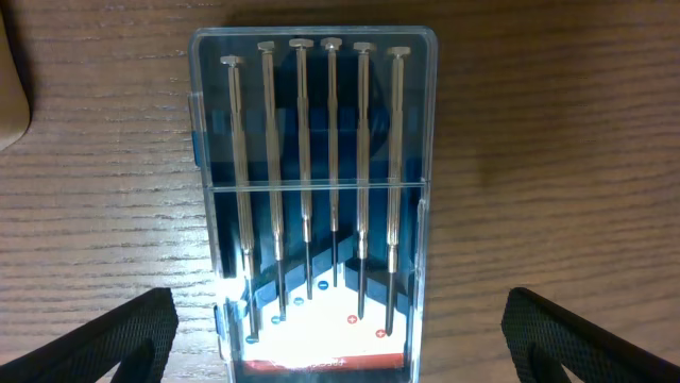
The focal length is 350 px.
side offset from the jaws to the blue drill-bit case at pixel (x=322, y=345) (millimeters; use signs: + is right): -6
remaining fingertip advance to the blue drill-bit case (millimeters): 24
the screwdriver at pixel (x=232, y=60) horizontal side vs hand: left
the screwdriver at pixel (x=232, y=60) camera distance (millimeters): 101
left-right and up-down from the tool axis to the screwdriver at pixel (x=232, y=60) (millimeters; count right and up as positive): [-31, 64]
